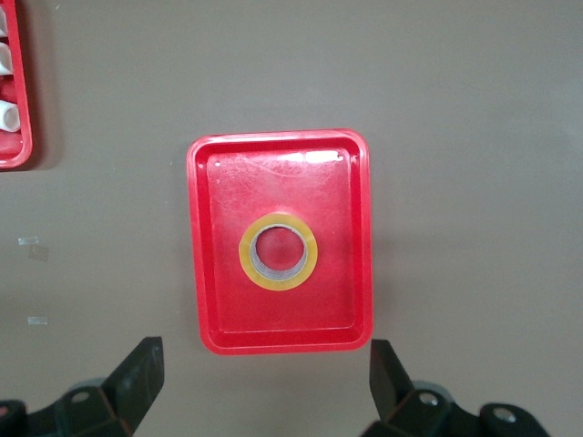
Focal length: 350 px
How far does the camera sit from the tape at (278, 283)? About 0.507 m
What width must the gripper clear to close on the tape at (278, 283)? About 0.113 m
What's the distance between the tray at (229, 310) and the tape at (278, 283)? About 0.113 m
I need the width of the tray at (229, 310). About 0.266 m
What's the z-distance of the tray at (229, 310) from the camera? About 0.564 m
